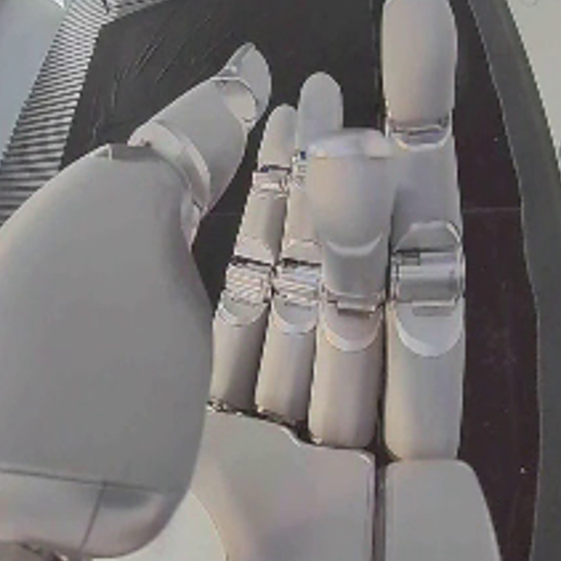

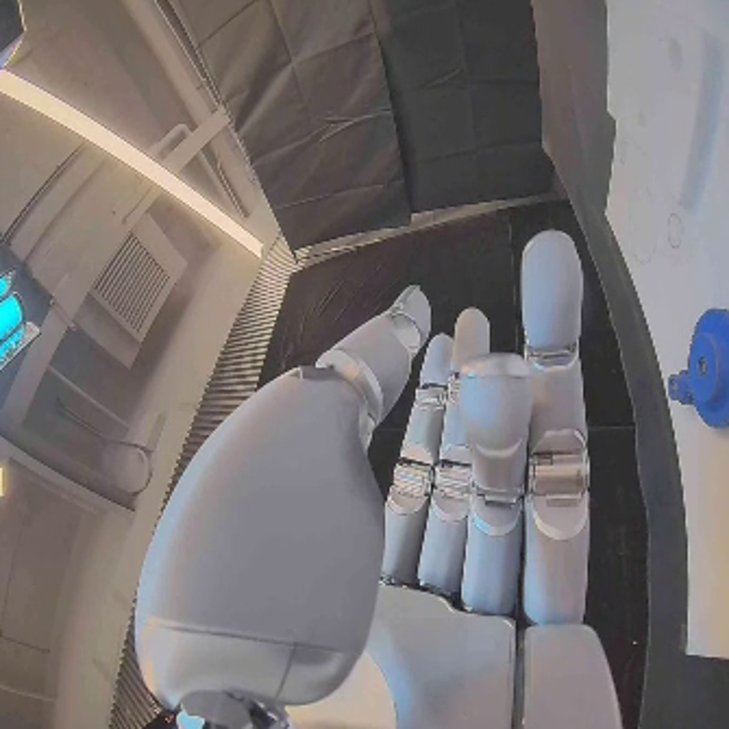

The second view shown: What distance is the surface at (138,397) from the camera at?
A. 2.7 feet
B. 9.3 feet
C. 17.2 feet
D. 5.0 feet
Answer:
D
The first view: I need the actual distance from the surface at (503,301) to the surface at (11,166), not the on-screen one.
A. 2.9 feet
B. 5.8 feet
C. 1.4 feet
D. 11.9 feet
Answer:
B
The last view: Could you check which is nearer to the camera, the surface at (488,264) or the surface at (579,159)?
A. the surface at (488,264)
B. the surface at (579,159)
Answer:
B
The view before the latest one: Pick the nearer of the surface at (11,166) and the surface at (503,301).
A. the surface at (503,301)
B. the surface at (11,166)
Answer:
A
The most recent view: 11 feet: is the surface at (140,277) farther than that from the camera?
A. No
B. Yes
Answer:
A
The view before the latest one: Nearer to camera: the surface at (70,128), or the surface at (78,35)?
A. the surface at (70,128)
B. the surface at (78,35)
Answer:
A
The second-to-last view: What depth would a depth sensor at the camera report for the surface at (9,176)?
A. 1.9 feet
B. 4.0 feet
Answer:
B
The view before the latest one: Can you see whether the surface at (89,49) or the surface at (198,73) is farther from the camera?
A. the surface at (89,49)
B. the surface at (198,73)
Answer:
A
